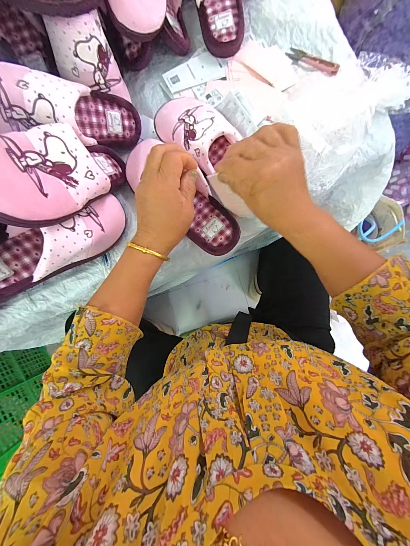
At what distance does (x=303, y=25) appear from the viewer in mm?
407

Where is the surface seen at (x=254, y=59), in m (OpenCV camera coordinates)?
(0.093, -0.403, 0.414)

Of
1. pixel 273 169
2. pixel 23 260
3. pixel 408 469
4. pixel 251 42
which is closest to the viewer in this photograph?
pixel 408 469

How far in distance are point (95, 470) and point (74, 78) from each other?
1.706 feet

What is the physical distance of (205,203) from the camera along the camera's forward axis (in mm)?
375

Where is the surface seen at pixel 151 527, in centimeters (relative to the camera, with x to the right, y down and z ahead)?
(-3.4, 16.4, 14.1)

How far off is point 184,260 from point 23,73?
352 mm

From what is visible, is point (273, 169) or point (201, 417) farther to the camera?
point (273, 169)

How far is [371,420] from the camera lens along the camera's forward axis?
18.2cm

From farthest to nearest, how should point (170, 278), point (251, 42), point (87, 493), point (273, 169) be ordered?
1. point (170, 278)
2. point (251, 42)
3. point (273, 169)
4. point (87, 493)

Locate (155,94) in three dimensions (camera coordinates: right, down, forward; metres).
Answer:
(-0.096, -0.350, 0.430)

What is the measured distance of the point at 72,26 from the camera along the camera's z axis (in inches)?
12.08

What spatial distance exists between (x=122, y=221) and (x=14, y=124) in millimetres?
179

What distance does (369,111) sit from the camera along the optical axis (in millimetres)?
362

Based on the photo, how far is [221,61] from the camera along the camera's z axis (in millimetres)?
419

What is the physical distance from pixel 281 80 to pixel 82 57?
33.2 cm

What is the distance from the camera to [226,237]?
36.3cm

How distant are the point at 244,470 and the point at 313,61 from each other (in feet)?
1.957

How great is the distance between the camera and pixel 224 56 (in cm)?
40.9

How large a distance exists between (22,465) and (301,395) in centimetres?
25.4

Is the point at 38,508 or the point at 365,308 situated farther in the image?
the point at 365,308

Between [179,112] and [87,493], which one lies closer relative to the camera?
[87,493]

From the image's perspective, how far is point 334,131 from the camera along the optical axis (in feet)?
1.176
